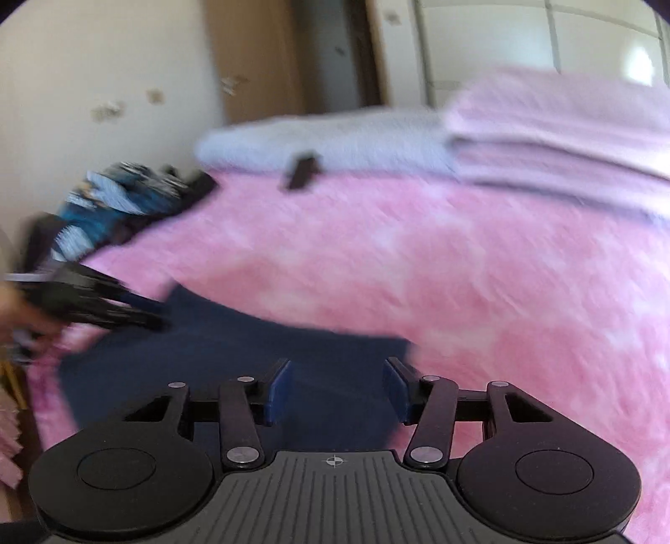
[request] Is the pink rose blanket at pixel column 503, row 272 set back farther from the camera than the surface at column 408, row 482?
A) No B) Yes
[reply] B
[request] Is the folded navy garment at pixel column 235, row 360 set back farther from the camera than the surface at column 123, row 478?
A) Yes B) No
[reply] A
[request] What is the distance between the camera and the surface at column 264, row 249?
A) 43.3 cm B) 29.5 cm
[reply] A
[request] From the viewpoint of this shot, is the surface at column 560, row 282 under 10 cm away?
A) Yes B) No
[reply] B
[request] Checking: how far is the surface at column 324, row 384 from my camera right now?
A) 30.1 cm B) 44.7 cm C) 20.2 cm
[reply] C
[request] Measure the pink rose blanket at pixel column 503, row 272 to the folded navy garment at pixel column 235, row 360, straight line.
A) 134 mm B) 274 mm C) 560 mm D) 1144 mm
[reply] B
